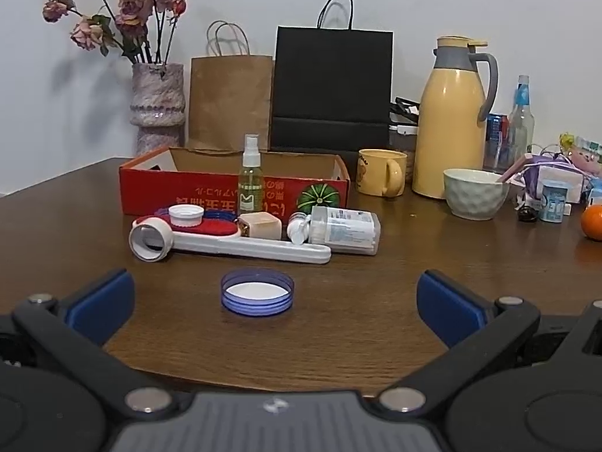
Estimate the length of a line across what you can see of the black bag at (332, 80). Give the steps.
Physical size: about 25.1 cm
Opposite edges: (274, 77), (390, 84)
Size in pixels = sqrt((390 - 274)^2 + (84 - 77)^2) = 116 px
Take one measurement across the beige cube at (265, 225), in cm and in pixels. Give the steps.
Physical size: about 5.3 cm
Opposite edges: (238, 222), (282, 227)
Size in pixels = sqrt((282 - 238)^2 + (227 - 222)^2) = 44 px
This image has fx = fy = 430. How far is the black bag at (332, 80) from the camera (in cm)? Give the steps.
Distance = focal length * physical size / size in pixels = 430 * 25.1 / 116 = 93.0 cm
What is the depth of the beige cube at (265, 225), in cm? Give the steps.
Distance = focal length * physical size / size in pixels = 430 * 5.3 / 44 = 51.8 cm
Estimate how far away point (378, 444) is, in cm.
4.6
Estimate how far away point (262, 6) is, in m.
1.001
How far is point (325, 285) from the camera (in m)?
0.431
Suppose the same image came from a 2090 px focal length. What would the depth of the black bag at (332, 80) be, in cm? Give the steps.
Distance = focal length * physical size / size in pixels = 2090 * 25.1 / 116 = 452.2 cm
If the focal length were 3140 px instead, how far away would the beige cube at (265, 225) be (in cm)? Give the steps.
Distance = focal length * physical size / size in pixels = 3140 * 5.3 / 44 = 378.2 cm
